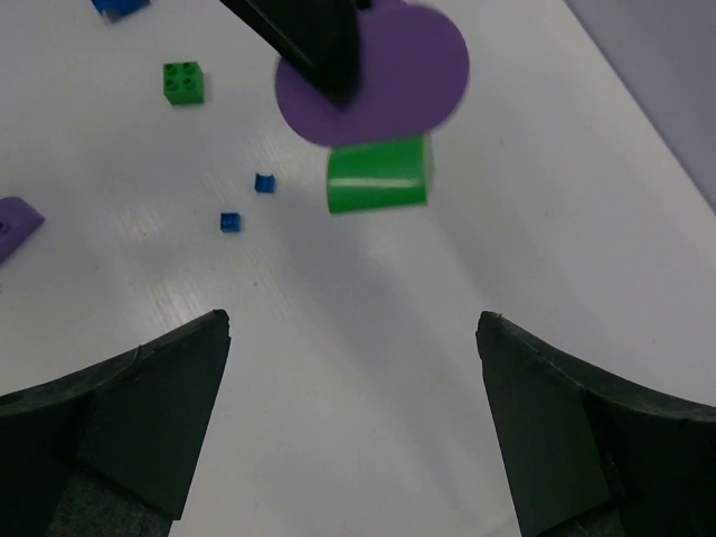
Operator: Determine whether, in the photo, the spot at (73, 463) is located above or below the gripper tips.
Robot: Below.
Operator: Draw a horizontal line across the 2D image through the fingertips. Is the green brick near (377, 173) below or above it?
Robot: Above.
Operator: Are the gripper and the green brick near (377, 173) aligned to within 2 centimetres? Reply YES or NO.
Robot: NO.
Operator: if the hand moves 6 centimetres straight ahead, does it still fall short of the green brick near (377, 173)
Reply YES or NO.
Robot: NO.
